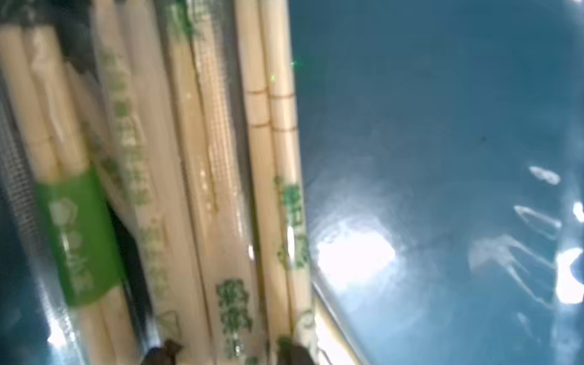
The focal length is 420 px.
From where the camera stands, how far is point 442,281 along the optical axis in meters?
0.112

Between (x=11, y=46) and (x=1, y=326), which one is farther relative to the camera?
(x=1, y=326)

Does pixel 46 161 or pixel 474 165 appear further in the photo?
pixel 474 165

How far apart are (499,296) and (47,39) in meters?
0.116

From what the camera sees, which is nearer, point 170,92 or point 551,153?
point 170,92

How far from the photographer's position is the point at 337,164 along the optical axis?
0.313 ft

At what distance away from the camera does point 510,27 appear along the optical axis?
0.090 meters

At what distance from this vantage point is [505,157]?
0.336 feet

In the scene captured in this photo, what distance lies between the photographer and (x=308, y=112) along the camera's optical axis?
0.294 ft

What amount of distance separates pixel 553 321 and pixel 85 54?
12.6 cm

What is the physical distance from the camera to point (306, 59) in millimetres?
85

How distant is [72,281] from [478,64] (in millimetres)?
91

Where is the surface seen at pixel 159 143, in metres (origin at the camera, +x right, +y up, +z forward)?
(-0.024, 0.007, 0.073)

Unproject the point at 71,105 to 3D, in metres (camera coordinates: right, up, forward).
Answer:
(-0.039, 0.013, 0.069)

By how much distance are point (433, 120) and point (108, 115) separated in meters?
0.067

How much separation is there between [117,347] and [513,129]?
0.309 feet

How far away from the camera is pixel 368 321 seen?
112 millimetres

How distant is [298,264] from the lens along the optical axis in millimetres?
87

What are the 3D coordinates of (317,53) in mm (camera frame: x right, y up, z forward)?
(5, 25, 85)

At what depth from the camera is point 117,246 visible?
8.2cm

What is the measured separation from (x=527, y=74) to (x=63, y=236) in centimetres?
9.9
